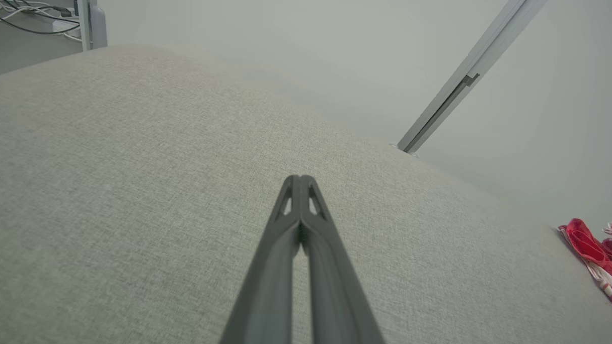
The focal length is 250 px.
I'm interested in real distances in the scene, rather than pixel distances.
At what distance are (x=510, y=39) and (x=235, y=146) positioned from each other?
2.137ft

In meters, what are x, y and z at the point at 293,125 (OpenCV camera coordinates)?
(-0.017, -0.066, 0.348)

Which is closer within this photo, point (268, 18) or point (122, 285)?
point (122, 285)

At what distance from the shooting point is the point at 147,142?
230 mm

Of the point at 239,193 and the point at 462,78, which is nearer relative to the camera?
the point at 239,193

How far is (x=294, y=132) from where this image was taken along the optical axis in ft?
1.10

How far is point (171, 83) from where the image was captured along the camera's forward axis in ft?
1.04

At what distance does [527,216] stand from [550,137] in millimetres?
359

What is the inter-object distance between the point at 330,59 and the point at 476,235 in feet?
1.67

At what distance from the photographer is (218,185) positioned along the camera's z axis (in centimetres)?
22.3

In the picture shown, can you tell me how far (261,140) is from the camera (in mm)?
292

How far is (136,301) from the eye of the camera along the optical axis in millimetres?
147

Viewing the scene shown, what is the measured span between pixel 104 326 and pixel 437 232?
308mm

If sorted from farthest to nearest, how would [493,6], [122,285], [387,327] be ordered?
[493,6]
[387,327]
[122,285]

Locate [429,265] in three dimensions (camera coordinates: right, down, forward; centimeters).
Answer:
(12.3, 9.4, 24.5)

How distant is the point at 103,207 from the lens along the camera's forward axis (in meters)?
0.17

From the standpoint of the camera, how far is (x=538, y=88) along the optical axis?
0.57 metres

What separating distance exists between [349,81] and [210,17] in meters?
0.40

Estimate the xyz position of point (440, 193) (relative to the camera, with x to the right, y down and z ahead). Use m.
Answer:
(0.198, 0.032, 0.361)

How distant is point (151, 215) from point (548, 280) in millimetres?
462

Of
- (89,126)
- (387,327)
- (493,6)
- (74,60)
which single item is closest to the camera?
(387,327)

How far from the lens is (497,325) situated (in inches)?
8.89

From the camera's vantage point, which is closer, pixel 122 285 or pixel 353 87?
pixel 122 285
